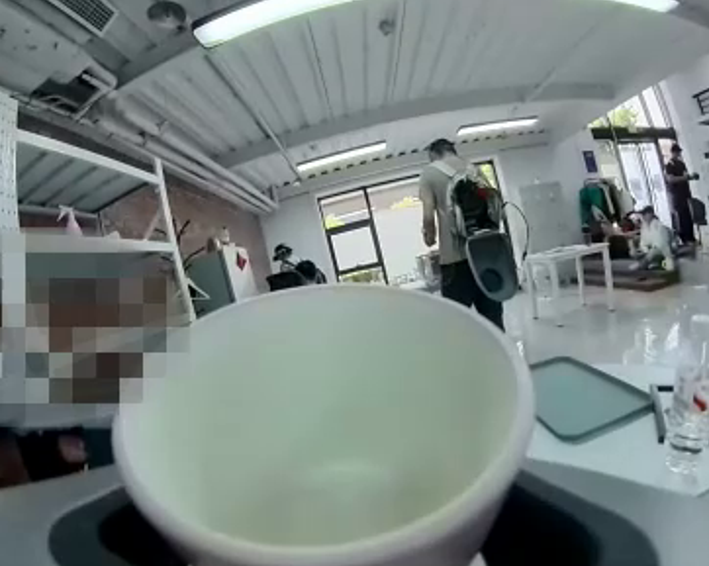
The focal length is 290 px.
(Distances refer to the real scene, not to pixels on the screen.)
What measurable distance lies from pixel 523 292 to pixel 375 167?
129.21 inches

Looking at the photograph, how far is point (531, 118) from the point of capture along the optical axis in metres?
3.550

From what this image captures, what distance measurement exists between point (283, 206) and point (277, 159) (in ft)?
3.573

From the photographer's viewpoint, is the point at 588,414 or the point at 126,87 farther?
the point at 126,87

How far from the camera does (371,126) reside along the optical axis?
340.7 centimetres

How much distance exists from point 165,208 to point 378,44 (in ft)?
7.321

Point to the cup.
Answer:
(322, 439)

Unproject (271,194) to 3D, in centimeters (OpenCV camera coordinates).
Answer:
(-143.9, -156.7, 501.6)

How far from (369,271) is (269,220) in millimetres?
1964

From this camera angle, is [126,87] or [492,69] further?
[492,69]

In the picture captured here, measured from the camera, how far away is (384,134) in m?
4.219

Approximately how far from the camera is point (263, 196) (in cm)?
443.1

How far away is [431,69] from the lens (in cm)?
278.4

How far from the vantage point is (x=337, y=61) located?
2.392 metres

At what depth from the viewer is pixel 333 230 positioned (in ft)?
16.606

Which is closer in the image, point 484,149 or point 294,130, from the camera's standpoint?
point 294,130

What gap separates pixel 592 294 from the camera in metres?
3.602

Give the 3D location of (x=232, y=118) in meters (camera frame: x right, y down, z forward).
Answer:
(-1.265, -1.779, 2.822)
